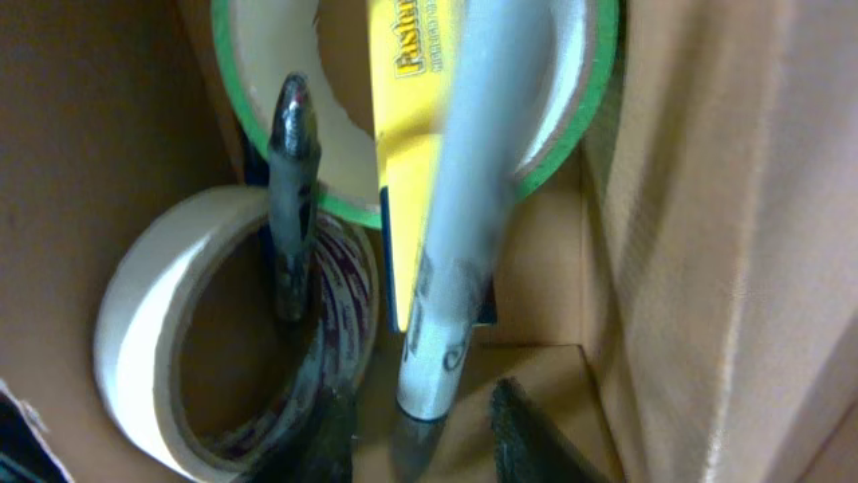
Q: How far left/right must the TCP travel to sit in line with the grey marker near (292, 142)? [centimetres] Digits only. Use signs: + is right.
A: -3.1
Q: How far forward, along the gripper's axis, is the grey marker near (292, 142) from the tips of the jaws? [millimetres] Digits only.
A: 29
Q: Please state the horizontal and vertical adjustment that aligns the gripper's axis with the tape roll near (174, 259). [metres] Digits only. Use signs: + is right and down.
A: [-0.061, -0.023]
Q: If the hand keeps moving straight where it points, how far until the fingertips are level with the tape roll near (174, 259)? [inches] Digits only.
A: 0.9
